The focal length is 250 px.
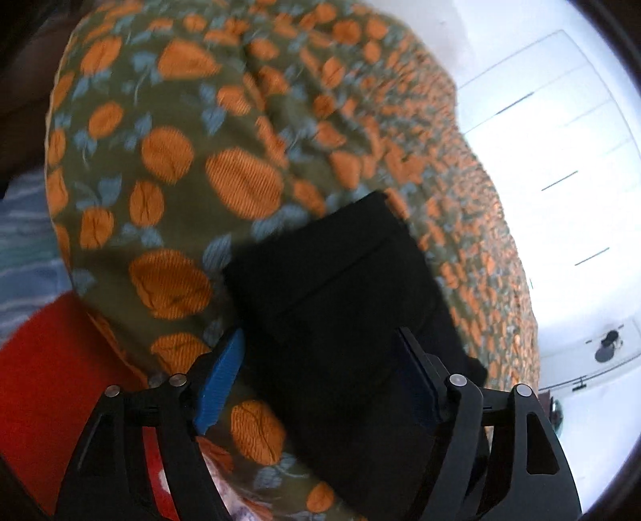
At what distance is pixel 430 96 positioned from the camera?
643 millimetres

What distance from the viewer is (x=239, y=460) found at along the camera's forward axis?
0.09m

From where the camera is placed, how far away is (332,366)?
0.12 metres

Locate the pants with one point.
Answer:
[337, 288]

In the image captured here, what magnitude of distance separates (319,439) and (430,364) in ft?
0.26

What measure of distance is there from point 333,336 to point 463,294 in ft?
0.99

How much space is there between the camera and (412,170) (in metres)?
0.35

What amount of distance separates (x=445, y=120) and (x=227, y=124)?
1130 mm

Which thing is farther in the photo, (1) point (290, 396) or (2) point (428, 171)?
(2) point (428, 171)

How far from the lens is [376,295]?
0.15 metres

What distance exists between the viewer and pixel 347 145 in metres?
0.23

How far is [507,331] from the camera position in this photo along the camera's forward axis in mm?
494

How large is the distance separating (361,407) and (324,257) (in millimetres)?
92

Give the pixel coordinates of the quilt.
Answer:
[180,160]

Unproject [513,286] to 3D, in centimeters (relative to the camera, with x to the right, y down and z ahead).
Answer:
(80.6, 8.9, 77.4)

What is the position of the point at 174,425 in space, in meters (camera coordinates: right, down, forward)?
(-0.039, 0.044, 0.049)

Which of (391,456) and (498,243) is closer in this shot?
(391,456)

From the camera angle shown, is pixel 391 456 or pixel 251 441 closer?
pixel 251 441

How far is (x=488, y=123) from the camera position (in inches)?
59.67
